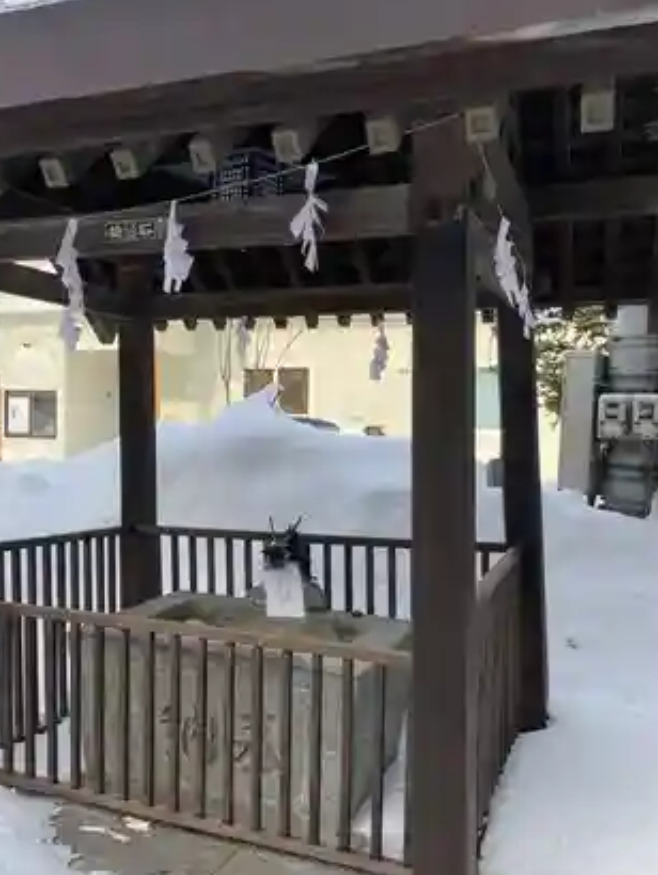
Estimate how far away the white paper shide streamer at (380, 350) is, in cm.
331.0
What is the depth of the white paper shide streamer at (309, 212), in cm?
249.4
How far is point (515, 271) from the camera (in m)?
2.682
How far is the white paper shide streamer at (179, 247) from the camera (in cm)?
271.1
